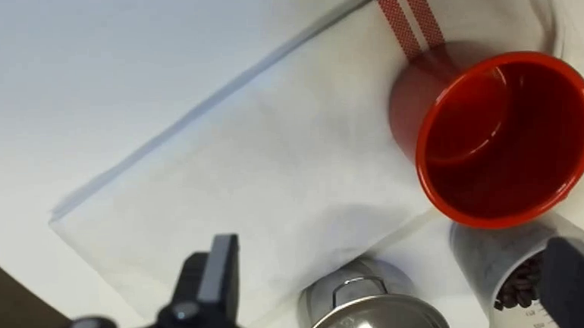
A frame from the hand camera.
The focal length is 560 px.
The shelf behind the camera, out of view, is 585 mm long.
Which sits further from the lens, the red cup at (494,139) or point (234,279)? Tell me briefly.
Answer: The red cup at (494,139) is further away.
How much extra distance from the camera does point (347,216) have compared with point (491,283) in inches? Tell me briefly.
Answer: Point (347,216) is 2.0 inches farther back.
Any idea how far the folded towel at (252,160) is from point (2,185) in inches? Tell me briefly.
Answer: It's about 6.3 inches.
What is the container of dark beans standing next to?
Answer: A red cup
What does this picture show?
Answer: A wrist or gripper camera looks down at a white cloth with red stripes, a red cup, a shiny metal lidded item and a container of dark beans on a white surface.
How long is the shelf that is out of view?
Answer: The shelf is 585 mm long.
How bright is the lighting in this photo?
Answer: Bright, with soft shadows
